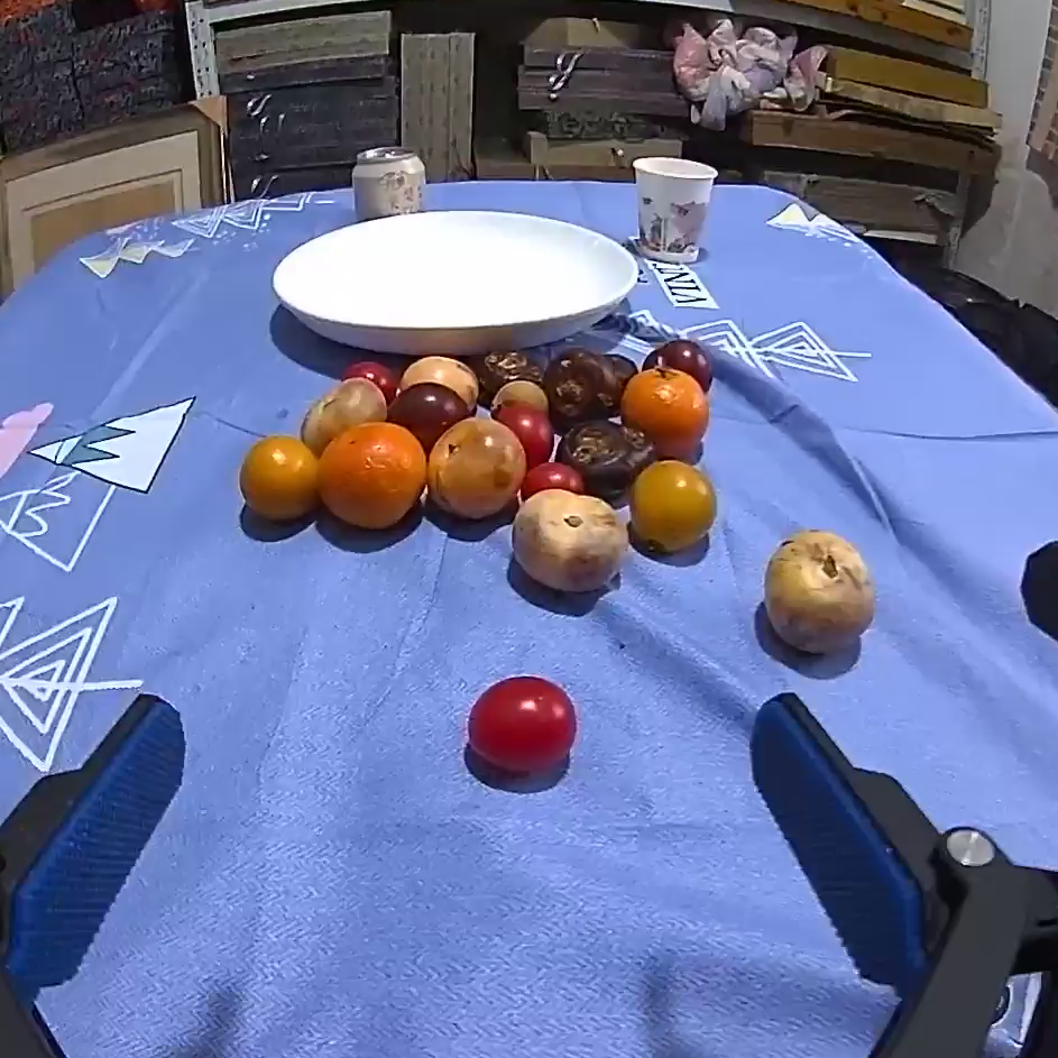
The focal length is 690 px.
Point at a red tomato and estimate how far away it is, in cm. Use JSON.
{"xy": [522, 725], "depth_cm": 20.0}
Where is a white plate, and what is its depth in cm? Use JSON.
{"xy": [422, 279], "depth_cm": 51.4}
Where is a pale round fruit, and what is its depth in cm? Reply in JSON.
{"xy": [815, 583], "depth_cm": 22.6}
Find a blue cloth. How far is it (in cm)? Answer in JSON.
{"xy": [373, 984], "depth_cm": 15.3}
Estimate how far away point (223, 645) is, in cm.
25.4
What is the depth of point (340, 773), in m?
0.210
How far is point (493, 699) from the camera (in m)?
0.206
